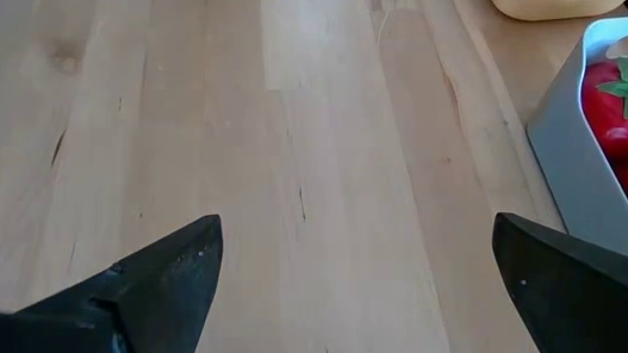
Q: I'd like to know the distance between point [511, 258] and point [287, 142]. Measure in mm. Answer in a sentence.
A: The direct distance between point [511, 258] and point [287, 142] works out to 185 mm.
Q: Given 140 mm, is point [511, 258] nearer the camera than that?
A: yes
Q: Please tell me the depth of point [252, 116] as seen from the camera. Measure in mm. Answer in a sentence.
A: The camera's distance to point [252, 116] comes out to 272 mm.
Q: Kindly provide the distance between point [574, 212] and point [123, 199]. Measure in mm. Answer in a sentence.
A: The distance separating point [574, 212] and point [123, 199] is roughly 275 mm.
Q: How far is point [143, 206] from me, looking through this camera? Measure in mm. Answer in a sentence.
A: In camera coordinates, point [143, 206] has a depth of 237 mm.
